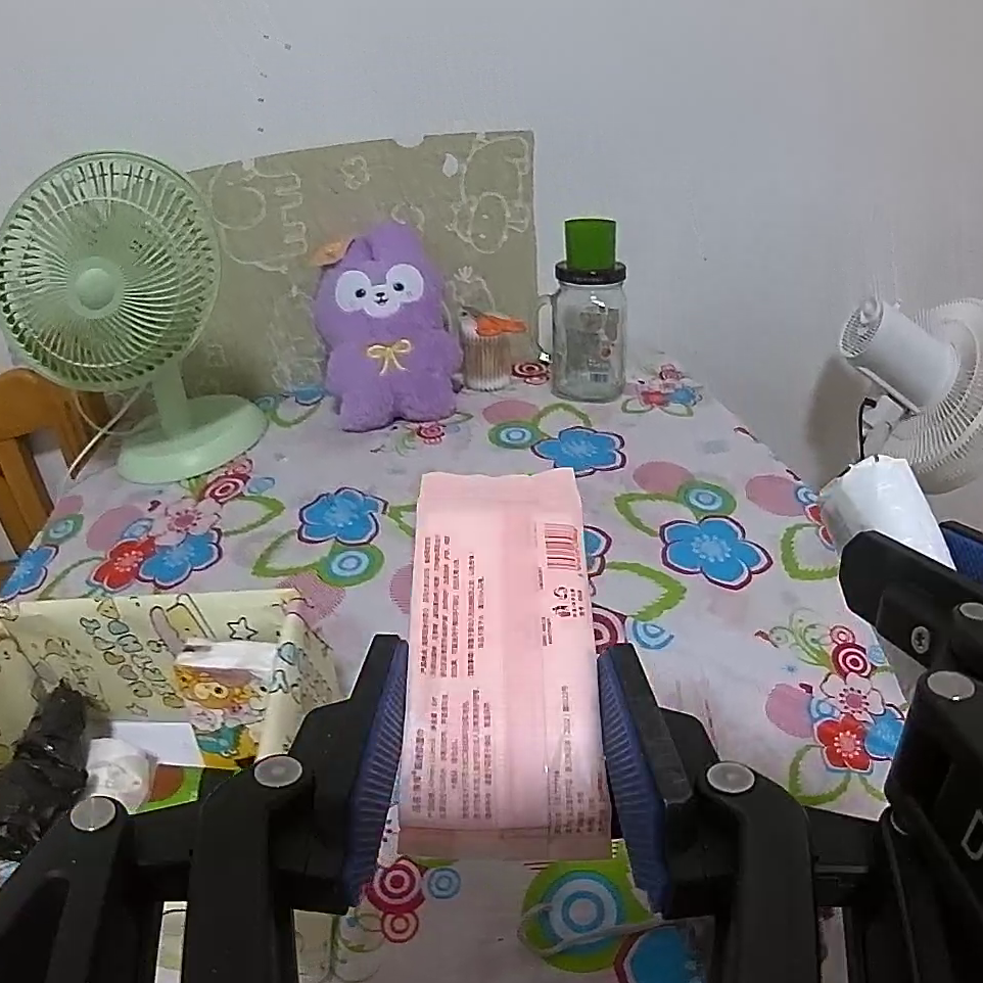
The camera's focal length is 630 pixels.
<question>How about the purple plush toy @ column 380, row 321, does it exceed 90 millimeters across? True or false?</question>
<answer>True.</answer>
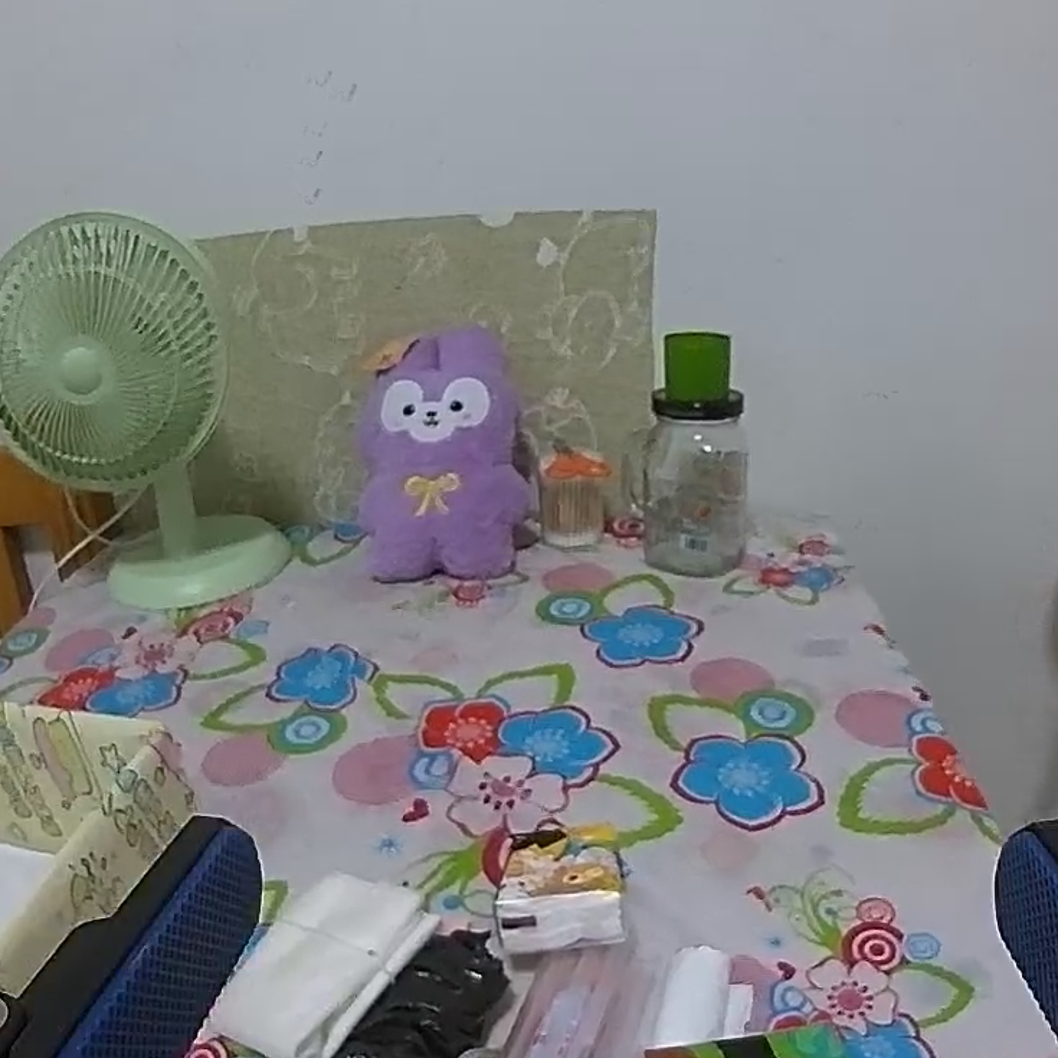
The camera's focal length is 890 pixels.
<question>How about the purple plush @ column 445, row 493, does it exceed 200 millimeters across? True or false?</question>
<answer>False.</answer>
